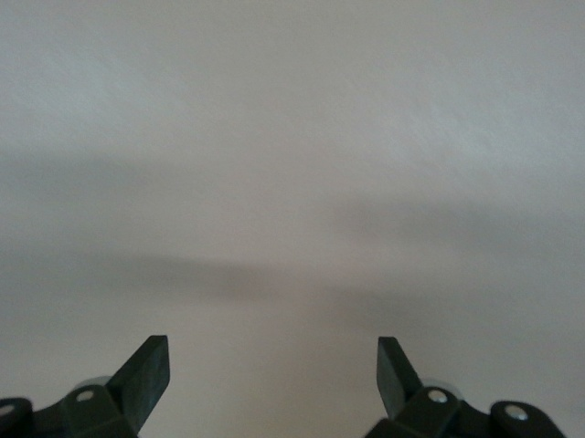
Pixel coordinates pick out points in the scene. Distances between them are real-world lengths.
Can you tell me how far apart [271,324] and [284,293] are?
3.0cm

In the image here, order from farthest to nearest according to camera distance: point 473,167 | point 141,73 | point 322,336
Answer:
1. point 322,336
2. point 473,167
3. point 141,73

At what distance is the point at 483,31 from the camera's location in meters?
0.258

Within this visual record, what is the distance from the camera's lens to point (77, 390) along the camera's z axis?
0.105 m

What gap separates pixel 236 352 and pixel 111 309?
0.352ft

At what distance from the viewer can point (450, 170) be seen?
0.909 feet

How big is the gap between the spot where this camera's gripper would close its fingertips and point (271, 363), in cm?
15.0

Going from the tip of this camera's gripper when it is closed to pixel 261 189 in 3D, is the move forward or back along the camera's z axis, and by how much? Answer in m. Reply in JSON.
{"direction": "forward", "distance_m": 0.109}

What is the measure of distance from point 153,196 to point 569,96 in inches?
12.92

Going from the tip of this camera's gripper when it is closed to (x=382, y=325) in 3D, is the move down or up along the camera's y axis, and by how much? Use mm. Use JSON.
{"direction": "down", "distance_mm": 25}

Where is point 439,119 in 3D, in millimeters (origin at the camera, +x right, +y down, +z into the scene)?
(110, -79, 269)

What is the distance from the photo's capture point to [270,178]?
0.272 m

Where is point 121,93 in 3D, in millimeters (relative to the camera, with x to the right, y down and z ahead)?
(-126, -94, 255)

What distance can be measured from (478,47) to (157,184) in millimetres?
261

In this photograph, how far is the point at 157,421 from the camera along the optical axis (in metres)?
0.308

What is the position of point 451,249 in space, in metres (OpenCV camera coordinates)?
(0.128, 0.022, 0.290)

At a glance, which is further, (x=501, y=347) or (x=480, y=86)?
(x=501, y=347)

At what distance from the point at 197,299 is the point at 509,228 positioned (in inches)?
10.31

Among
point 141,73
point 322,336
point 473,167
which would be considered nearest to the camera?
point 141,73

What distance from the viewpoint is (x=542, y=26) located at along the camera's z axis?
25.9 centimetres

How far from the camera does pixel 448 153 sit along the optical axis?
274 mm

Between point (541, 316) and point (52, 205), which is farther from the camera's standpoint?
point (541, 316)

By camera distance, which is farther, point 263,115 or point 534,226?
point 534,226

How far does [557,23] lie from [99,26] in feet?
1.083

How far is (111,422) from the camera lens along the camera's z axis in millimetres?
86

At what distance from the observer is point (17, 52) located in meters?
0.246

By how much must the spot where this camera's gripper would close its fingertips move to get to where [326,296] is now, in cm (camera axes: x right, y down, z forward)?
(3.6, -0.2, 12.9)
